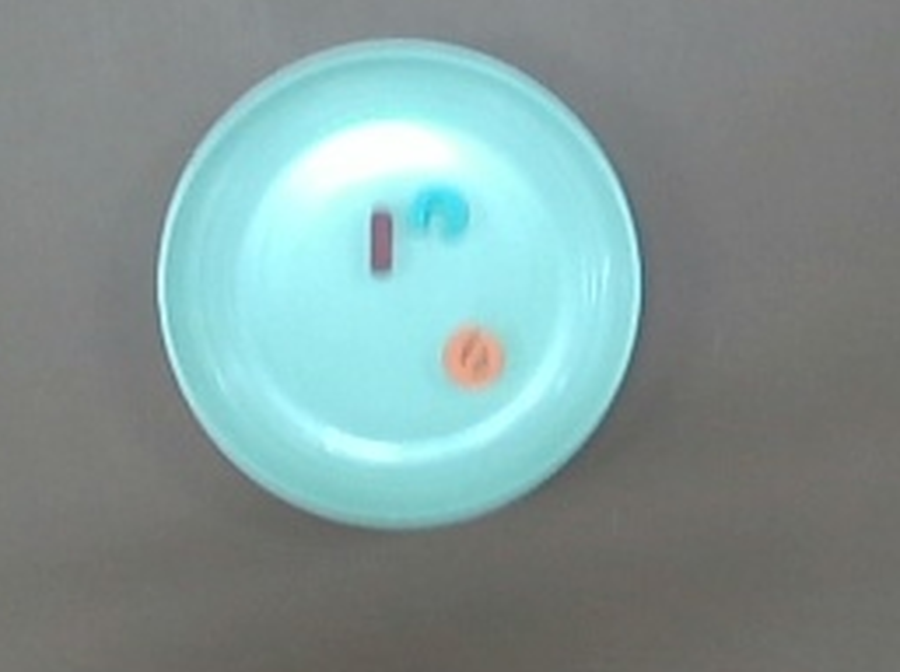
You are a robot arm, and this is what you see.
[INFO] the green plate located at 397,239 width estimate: 19.7 centimetres
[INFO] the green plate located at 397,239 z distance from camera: 57.1 centimetres
